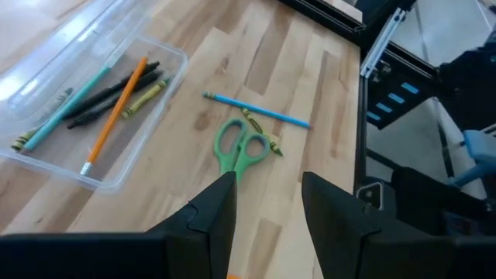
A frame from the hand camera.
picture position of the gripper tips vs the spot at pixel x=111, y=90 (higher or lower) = lower
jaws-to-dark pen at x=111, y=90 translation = left 18.5 centimetres / up 0.9 centimetres / forward 21.9 centimetres
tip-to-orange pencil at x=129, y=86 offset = left 16.3 centimetres / up 1.3 centimetres / forward 22.5 centimetres
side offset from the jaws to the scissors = left 3.0 centimetres
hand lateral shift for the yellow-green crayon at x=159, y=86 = left 13.7 centimetres
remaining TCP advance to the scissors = 20.8 centimetres
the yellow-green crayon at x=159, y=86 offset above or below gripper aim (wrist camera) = up 0.9 centimetres
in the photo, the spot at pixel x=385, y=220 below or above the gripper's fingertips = below
